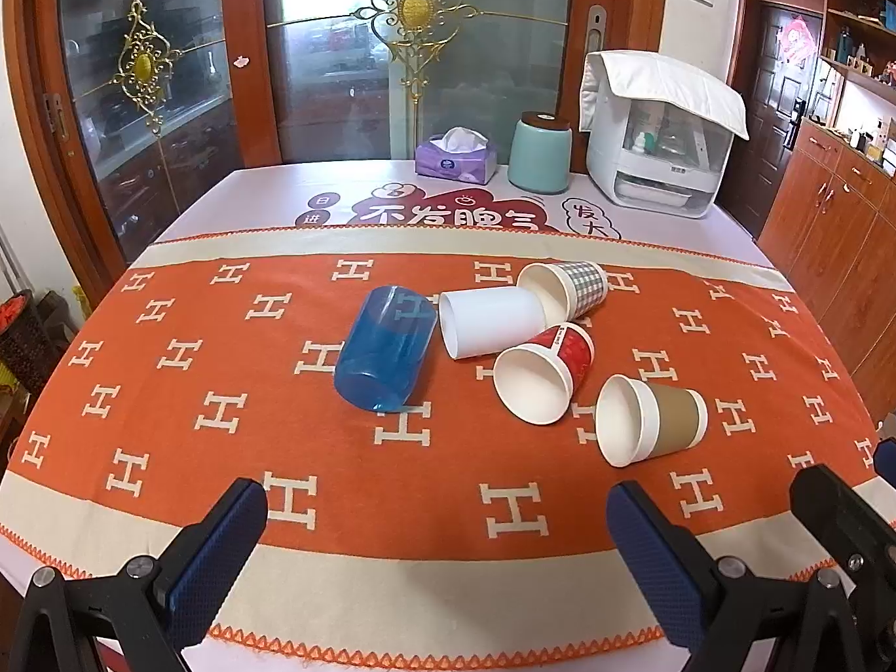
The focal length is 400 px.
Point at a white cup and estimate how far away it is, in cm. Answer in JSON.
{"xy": [479, 319], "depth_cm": 36.7}
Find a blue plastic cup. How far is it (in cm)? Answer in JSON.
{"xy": [384, 348], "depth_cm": 33.7}
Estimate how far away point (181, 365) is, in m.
0.383
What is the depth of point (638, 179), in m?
0.623
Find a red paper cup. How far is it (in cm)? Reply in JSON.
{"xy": [538, 375], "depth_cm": 33.1}
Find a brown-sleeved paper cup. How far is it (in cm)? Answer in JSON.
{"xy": [639, 419], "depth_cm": 29.7}
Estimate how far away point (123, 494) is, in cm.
27.5
